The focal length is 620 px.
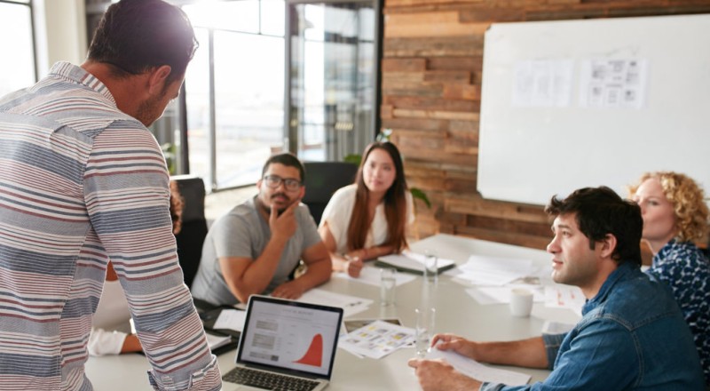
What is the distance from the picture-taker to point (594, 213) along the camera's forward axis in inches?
63.8

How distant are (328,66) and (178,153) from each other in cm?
212

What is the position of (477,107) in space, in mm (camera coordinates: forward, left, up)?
(4387, -870, 625)

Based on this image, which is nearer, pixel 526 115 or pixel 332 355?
pixel 332 355

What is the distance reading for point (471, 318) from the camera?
224 cm

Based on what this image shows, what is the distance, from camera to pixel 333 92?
5.15 meters

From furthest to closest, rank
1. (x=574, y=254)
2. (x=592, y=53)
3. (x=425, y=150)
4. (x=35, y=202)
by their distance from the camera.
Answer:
(x=425, y=150)
(x=592, y=53)
(x=574, y=254)
(x=35, y=202)

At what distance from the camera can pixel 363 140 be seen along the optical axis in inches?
197

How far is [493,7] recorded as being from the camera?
13.8ft

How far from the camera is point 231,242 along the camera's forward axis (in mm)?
2363

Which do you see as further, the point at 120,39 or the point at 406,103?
the point at 406,103

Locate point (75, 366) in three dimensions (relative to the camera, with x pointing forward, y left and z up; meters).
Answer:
(1.05, 0.47, -0.29)

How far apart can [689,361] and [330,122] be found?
13.2 feet

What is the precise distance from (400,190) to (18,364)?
2.56m

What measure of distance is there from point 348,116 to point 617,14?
2142 millimetres

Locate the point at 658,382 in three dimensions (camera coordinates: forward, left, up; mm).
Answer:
(1407, -688, -424)

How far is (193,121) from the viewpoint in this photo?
7.07 metres

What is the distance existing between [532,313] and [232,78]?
19.0 feet

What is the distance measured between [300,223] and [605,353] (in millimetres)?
1571

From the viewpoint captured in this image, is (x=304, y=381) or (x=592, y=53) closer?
(x=304, y=381)

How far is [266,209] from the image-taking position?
8.45 feet

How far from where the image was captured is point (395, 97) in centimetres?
473

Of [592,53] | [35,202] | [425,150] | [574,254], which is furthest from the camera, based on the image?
[425,150]
